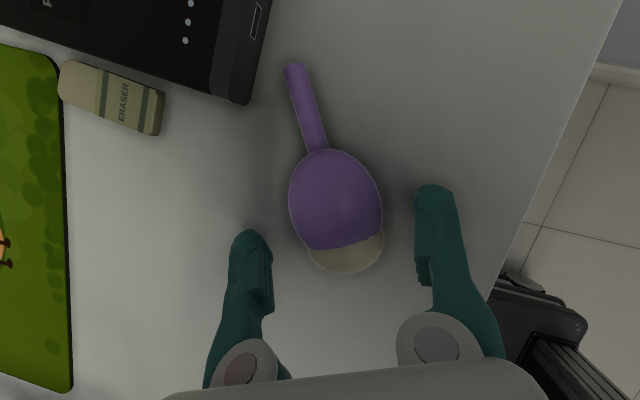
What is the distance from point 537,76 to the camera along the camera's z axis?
10.9 cm

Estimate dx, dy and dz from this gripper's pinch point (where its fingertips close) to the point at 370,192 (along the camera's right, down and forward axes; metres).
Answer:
(0.014, -0.016, -0.012)

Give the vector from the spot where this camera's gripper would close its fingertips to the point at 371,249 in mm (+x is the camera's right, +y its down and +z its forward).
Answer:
(16, 11, -8)

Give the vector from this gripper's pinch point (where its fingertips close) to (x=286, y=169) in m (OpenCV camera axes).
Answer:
(-0.027, -0.029, 0.013)

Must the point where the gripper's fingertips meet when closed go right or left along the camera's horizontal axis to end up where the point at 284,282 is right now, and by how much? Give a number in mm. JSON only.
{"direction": "left", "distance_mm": 30}

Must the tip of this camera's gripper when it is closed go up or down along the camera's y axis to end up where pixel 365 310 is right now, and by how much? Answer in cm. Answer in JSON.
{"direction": "down", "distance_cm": 5.5}

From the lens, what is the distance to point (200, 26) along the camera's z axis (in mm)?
101

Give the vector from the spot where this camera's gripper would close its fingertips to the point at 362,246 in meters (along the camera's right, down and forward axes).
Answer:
(0.011, 0.009, -0.010)

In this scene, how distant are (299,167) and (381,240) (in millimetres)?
52

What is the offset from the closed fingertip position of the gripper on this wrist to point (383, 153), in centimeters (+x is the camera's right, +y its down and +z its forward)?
(2.5, -3.7, 0.4)

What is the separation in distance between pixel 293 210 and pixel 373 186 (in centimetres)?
3.9

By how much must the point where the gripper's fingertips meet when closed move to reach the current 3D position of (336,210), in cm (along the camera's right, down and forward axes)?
(-0.1, -0.8, -1.5)

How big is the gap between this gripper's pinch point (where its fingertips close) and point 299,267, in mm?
44

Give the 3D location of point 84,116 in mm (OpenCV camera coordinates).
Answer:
(-139, -49, 145)

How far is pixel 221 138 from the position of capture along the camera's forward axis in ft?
0.447

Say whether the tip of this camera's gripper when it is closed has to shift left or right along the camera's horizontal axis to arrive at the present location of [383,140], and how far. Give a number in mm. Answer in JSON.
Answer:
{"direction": "right", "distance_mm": 24}

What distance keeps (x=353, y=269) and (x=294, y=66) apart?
99mm

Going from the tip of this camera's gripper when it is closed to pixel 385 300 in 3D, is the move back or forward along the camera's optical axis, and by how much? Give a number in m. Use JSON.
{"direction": "forward", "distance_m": 0.023}

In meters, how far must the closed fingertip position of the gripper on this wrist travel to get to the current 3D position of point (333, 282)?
0.045

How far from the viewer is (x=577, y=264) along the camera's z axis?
88.9 cm
